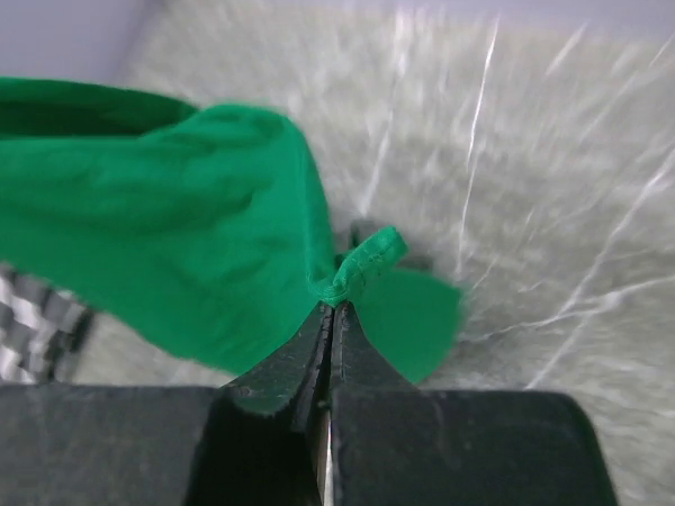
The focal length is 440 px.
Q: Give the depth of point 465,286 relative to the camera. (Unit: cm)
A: 44.2 centimetres
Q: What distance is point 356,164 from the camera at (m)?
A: 0.522 metres
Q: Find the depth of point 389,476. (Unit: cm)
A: 3.0 centimetres
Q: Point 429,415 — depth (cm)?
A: 3.2 centimetres
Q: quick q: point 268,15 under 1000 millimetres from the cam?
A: Yes
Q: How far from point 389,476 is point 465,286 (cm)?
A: 43.1 centimetres
